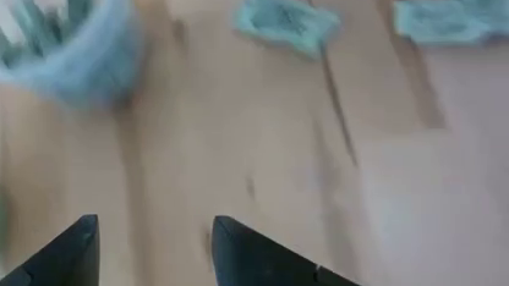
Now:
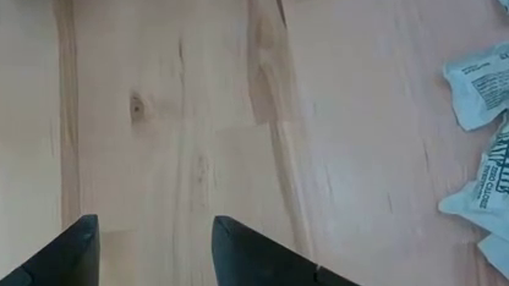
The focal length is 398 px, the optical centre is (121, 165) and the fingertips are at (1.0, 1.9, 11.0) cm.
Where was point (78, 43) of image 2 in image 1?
[144, 162]
